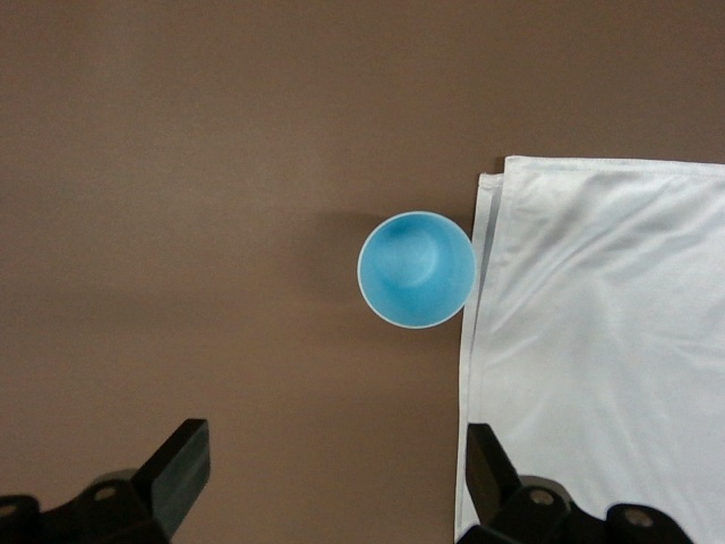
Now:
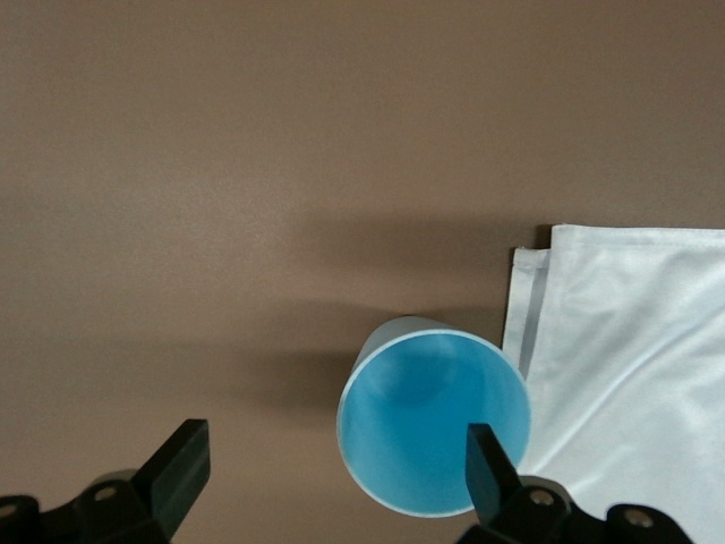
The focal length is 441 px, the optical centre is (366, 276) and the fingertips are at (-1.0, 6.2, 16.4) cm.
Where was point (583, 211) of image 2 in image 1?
[528, 146]
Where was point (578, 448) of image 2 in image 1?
[523, 315]
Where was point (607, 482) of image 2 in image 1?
[544, 340]
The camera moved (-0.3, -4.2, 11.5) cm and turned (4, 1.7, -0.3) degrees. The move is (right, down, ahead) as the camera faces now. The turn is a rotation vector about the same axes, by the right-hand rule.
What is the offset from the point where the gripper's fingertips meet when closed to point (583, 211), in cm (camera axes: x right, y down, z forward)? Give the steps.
In image 1: (528, 146)
Lens distortion: small
Without the rotation = (528, 146) rotated by (-4, -1.7, 0.3) degrees = (511, 181)
Disparity in x = 511 - 583 = -72 px
Pixels from centre = 511 - 366 = 145 px
Depth = (focal length * move right - pixels from centre * move ahead) / disparity = (441 * (-0.3) - 145 * 11.5) / (-72) = (-132.3 - 1667.5) / (-72) = -1799.8 / (-72) = 25.0 cm
Right of the camera ~ 12.5 cm
Down from the camera ~ -3.7 cm
From the fingertips = (right, down, depth) - fingertips = (12.5, -3.7, 25.0) - (-1.0, 6.2, 16.4) = (13.5, -9.9, 8.6) cm
Between the fingers? no
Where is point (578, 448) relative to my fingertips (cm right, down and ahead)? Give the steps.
In image 1: (523, 315)
Lens distortion: small
Without the rotation = (523, 315) rotated by (-4, -1.7, 0.3) degrees = (509, 347)
Disparity in y = 347 - 448 = -101 px
Pixels from centre = 347 - 276 = 71 px
Depth = (focal length * move down - pixels from centre * move ahead) / disparity = (441 * (-4.2) - 71 * 11.5) / (-101) = (-1852.2 - 816.5) / (-101) = -2668.7 / (-101) = 26.4 cm
Right of the camera ~ 12.9 cm
Down from the camera ~ 10.4 cm
From the fingertips = (right, down, depth) - fingertips = (12.9, 10.4, 26.4) - (-1.0, 6.2, 16.4) = (13.9, 4.2, 10.0) cm
Between the fingers? no
